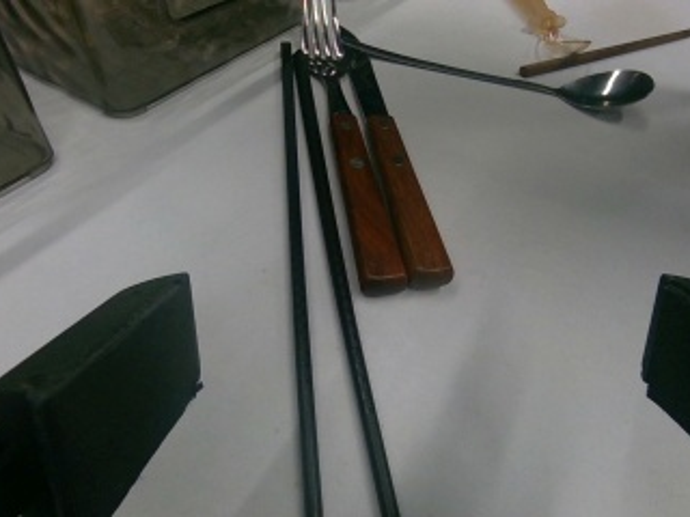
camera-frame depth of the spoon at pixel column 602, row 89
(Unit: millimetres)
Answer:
262 millimetres
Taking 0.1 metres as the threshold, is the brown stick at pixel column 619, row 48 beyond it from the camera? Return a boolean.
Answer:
True
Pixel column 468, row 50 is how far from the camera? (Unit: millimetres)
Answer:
301 millimetres
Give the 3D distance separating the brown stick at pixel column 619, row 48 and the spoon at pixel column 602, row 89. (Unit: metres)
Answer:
0.104 metres
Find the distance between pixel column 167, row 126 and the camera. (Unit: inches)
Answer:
8.5 inches
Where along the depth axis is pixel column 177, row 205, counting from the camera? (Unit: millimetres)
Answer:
186 millimetres
